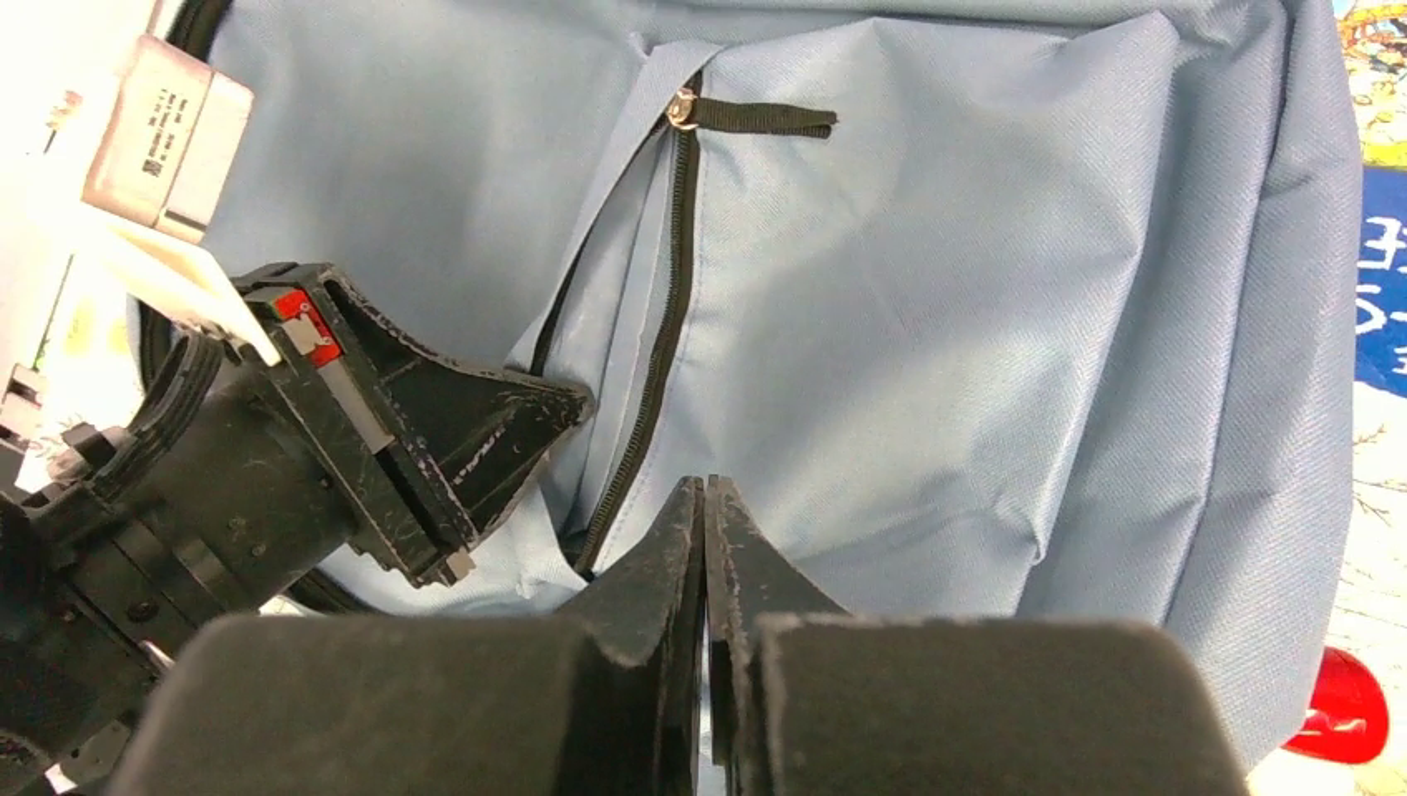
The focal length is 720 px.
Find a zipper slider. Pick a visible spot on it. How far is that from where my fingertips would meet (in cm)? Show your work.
Where the fingertips would meet: pixel (706, 494), depth ≈ 14.9 cm
Zipper slider: pixel (696, 111), depth ≈ 25.0 cm
Ahead = object depth - fingertip depth = 25.0 - 14.9 = 10.1 cm
Right of the fingertips ≈ -0.4 cm
Down from the fingertips ≈ -12.1 cm
Straight-line distance = sqrt(ahead^2 + right^2 + down^2) = sqrt(10.1^2 + (-0.4)^2 + (-12.1)^2) = 15.8 cm
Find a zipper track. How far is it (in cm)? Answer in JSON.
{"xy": [686, 158], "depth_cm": 25.3}
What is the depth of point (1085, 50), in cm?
21.0
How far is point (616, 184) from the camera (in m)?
0.274
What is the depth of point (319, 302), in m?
0.187
